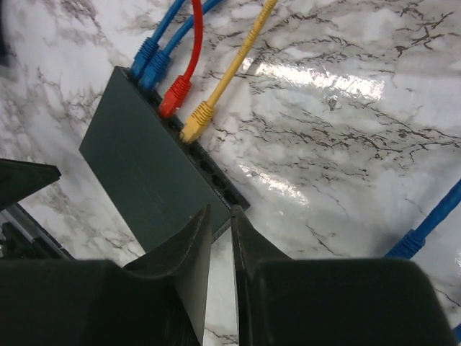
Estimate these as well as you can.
Q1. What is the direct line distance between the yellow plug located at (196, 124) and the red connector located at (175, 96) (m)? Roughly is fine. Digits only.
A1. 0.03

